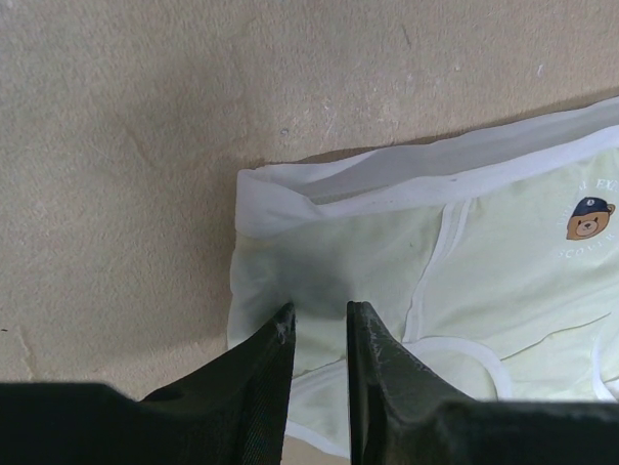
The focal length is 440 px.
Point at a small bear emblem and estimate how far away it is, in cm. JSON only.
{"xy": [590, 215], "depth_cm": 18.0}
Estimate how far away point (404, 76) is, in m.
0.121
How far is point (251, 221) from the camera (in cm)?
12.5
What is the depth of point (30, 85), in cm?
9.0
